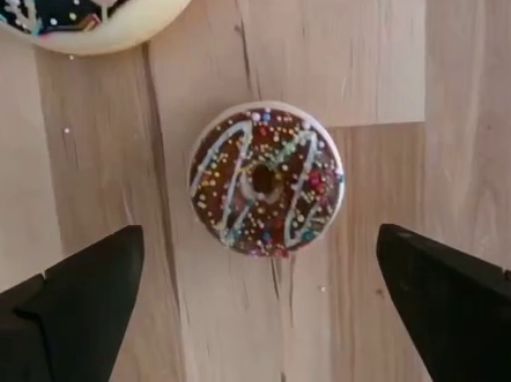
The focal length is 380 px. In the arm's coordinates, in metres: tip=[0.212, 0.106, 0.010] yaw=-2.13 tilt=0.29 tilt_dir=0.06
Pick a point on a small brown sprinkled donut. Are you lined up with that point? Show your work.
Small brown sprinkled donut: at (266, 179)
Going straight down, the gripper lands at: (267, 240)
Offset right in the image ~ -0.001 m
Offset up in the image ~ 0.018 m
Image right, in the arm's axes = (cos(yaw), sin(yaw)) = (cos(-2.13), sin(-2.13)) = (-0.531, -0.848)
Image up, in the arm's axes = (-sin(yaw), cos(yaw)) = (0.848, -0.531)
Move = offset right * image right + offset up * image up = -0.001 * (-0.531, -0.848) + 0.018 * (0.848, -0.531) = (0.016, -0.009) m
New position = tip + move = (0.212, 0.106) + (0.016, -0.009) = (0.228, 0.097) m
Distance to move = sqrt(0.016**2 + (-0.009)**2) = 0.018 m
Lined up (within 0.02 m)? 0.018 < 0.02, so yes
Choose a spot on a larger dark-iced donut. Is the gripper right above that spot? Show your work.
Larger dark-iced donut: at (80, 0)
Going straight down, the gripper lands at: (267, 240)
Offset right in the image ~ -0.048 m
Offset up in the image ~ 0.065 m
Image right, in the arm's axes = (cos(yaw), sin(yaw)) = (cos(-2.13), sin(-2.13)) = (-0.531, -0.848)
Image up, in the arm's axes = (-sin(yaw), cos(yaw)) = (0.848, -0.531)
Move = offset right * image right + offset up * image up = -0.048 * (-0.531, -0.848) + 0.065 * (0.848, -0.531) = (0.081, 0.006) m
New position = tip + move = (0.212, 0.106) + (0.081, 0.006) = (0.293, 0.112) m
Distance to move = sqrt(0.081**2 + 0.006**2) = 0.081 m
Lined up (within 0.02 m)? 0.081 >= 0.02, so no
